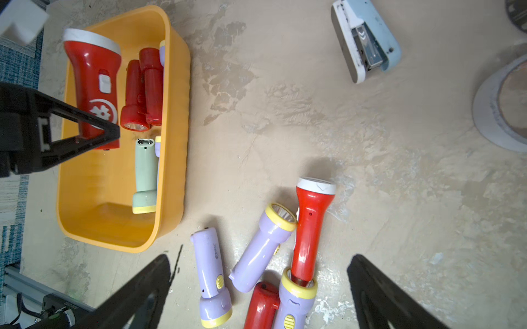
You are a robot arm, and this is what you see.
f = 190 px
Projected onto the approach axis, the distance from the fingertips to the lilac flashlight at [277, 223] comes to 4.5 in.
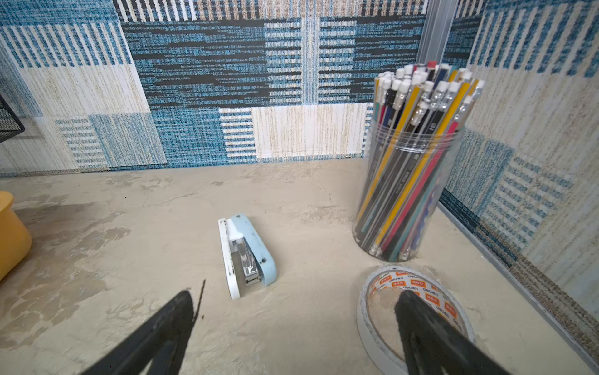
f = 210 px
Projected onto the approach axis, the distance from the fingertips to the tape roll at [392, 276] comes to 3.8 in.
